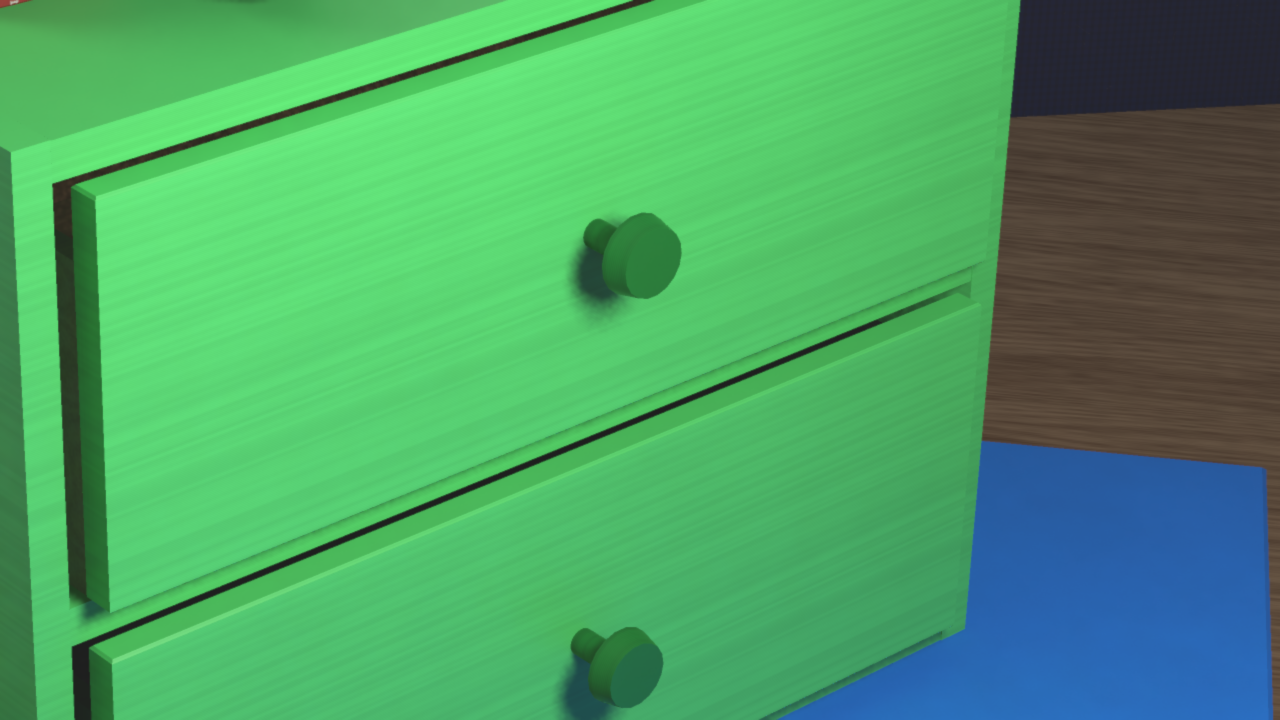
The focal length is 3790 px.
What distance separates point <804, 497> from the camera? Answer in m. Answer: It's 1.34 m away.
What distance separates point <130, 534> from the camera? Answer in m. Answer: It's 1.12 m away.
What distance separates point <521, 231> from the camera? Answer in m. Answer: It's 1.19 m away.
